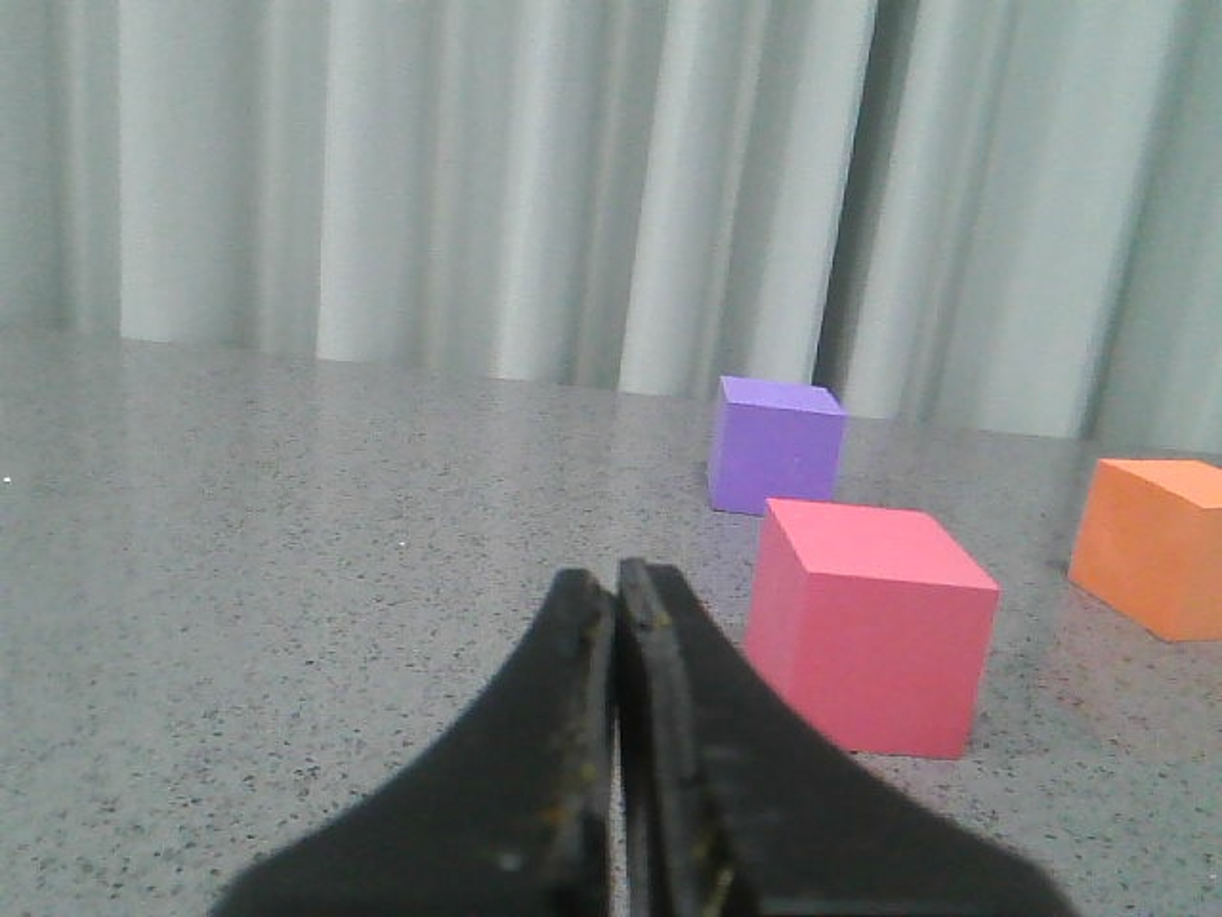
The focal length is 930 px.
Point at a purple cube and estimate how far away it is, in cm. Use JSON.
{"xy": [778, 430], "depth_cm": 47.9}
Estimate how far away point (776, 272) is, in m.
0.709
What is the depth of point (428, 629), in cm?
34.2
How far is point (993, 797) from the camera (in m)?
0.285
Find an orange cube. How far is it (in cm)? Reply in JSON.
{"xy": [1148, 553], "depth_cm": 41.3}
